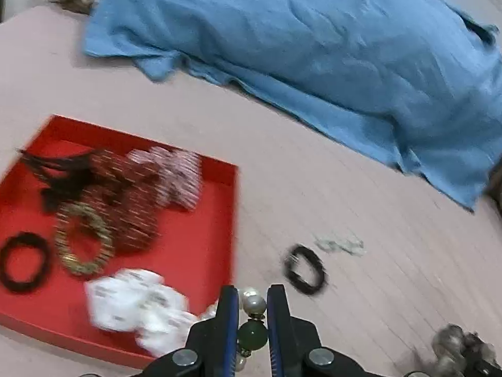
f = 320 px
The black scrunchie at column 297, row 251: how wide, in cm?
5.4 cm

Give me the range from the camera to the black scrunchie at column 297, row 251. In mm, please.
356 mm

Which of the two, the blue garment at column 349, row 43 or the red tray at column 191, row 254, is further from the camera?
the blue garment

